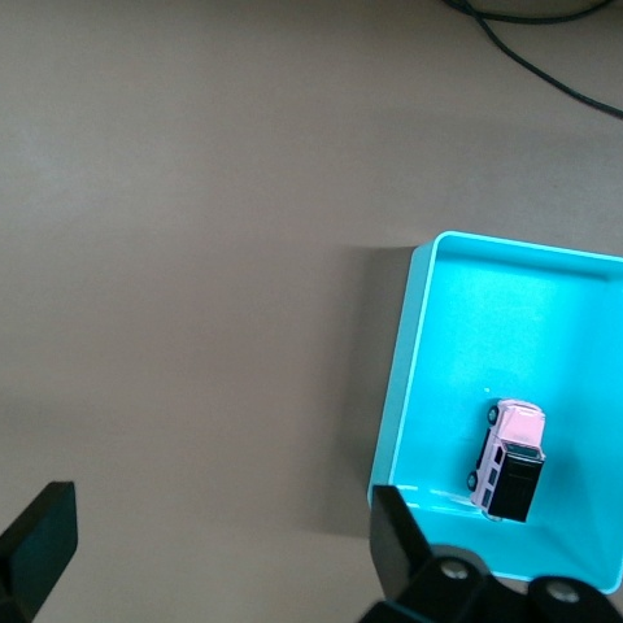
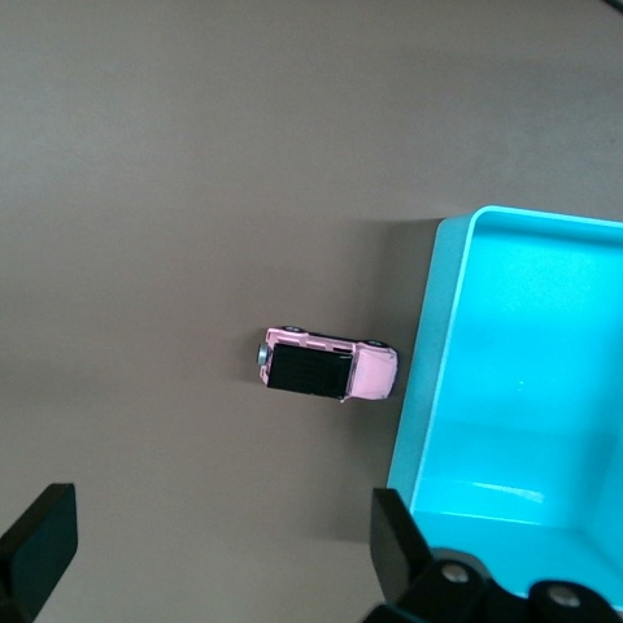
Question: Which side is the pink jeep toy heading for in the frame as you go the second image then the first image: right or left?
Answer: Right

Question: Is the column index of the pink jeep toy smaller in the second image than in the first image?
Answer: Yes

